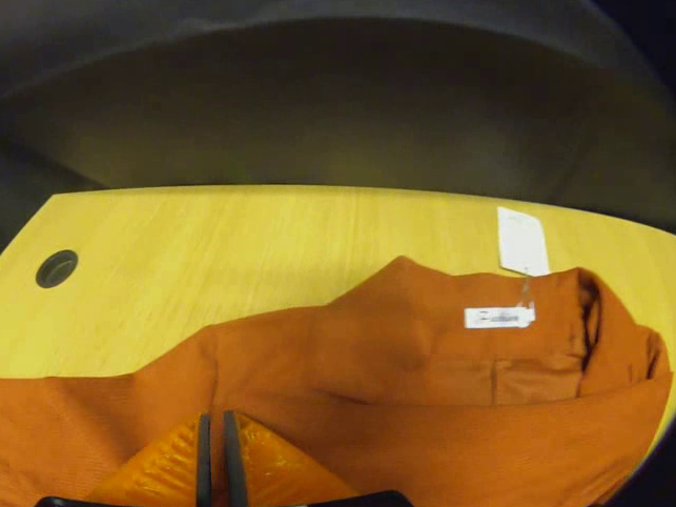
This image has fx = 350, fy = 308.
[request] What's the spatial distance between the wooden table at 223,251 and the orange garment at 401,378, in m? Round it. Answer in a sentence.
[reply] The direct distance between the wooden table at 223,251 and the orange garment at 401,378 works out to 0.18 meters.
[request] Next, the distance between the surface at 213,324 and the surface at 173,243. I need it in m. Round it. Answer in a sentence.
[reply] The vector from the surface at 213,324 to the surface at 173,243 has a length of 0.11 meters.
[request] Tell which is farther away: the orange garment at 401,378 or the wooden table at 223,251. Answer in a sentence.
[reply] In terms of distance to the camera, between the orange garment at 401,378 and the wooden table at 223,251 the larger belongs to the wooden table.
